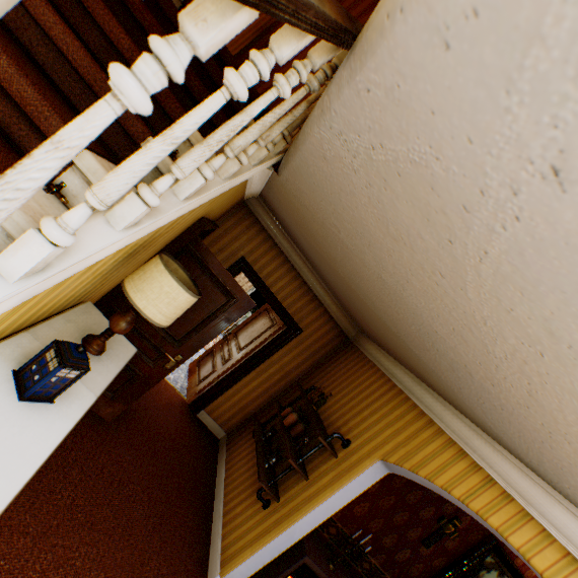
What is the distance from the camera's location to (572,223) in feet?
2.46

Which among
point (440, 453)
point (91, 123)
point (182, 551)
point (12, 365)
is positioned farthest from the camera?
point (182, 551)

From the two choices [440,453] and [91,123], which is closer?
[91,123]

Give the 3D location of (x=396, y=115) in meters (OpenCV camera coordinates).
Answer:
(0.32, -0.52, 1.00)

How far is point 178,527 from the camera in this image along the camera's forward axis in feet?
11.7

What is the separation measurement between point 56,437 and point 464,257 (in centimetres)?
191

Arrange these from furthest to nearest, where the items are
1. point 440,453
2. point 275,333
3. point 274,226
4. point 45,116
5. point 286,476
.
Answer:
1. point 275,333
2. point 274,226
3. point 286,476
4. point 440,453
5. point 45,116

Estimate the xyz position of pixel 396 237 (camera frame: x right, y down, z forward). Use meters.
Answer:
(0.52, -0.25, 1.61)

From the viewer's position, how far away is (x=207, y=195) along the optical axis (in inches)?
71.1

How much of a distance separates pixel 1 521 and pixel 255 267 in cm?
408

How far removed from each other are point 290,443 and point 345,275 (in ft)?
7.43

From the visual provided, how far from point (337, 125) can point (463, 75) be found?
2.26ft

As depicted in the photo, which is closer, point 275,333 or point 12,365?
point 12,365

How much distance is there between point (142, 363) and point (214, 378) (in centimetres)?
225

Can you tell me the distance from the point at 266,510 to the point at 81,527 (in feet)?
6.38

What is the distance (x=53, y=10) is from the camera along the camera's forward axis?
4.87 ft

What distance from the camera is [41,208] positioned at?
1.16 metres

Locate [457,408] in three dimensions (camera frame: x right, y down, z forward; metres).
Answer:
(1.56, 1.11, 3.05)

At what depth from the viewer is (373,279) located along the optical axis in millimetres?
2516

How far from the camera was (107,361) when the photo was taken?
7.07ft

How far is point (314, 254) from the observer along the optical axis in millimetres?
4137

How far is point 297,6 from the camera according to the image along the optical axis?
0.62 meters

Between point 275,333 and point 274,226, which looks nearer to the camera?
point 274,226
